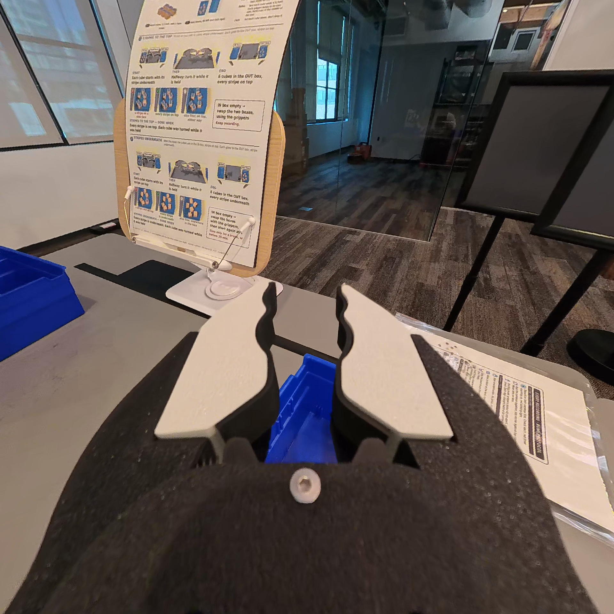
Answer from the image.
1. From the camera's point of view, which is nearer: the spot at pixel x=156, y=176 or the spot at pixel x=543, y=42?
the spot at pixel x=156, y=176
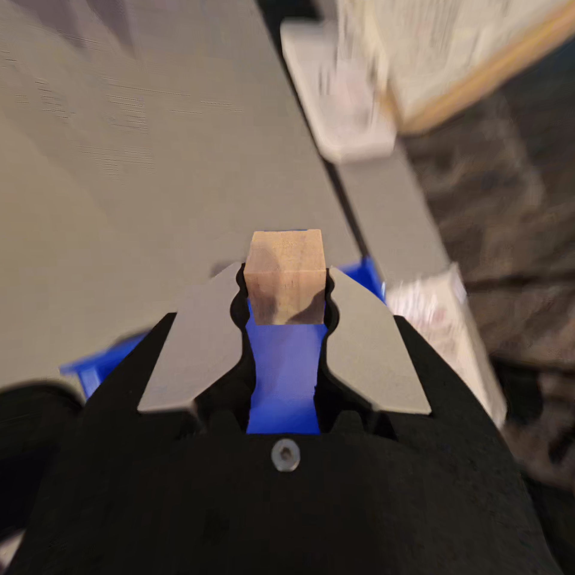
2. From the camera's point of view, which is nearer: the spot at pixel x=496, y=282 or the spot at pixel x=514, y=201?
the spot at pixel x=496, y=282
